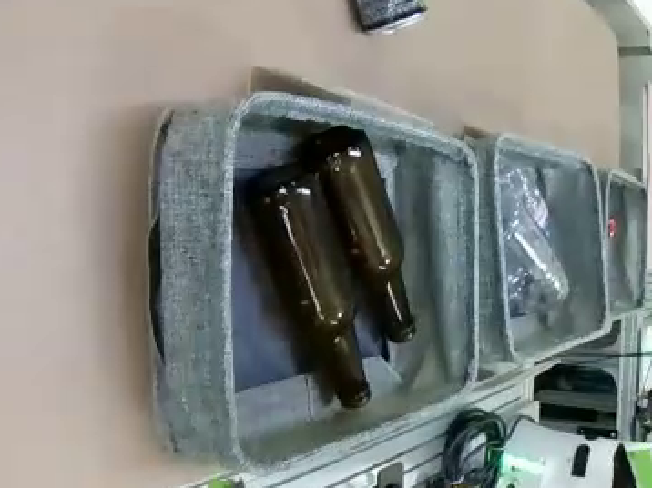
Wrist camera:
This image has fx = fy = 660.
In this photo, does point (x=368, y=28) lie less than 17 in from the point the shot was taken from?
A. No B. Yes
A.
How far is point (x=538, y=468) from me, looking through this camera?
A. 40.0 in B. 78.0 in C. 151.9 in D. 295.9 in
A.
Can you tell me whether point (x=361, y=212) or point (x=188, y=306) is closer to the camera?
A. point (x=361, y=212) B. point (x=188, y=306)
B.
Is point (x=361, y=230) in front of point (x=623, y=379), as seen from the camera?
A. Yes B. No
A.
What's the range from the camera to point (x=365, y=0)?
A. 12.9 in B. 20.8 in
B.
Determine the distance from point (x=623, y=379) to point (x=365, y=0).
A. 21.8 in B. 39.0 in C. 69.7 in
C.
